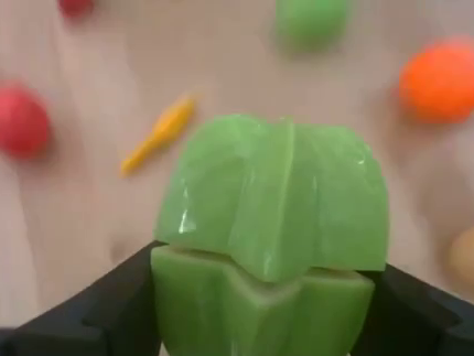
Question: Project the fingertip-to-red berry located at [8, 117] vector onto the approach axis: how long is it? A rough figure will do.
Answer: Looks like 5 inches.

Question: which direction should the robot hand go, and how much, to face the red berry located at [8, 117] straight on
A rough figure will do.
Answer: The offset is 5 inches to the left and 1 inch up.

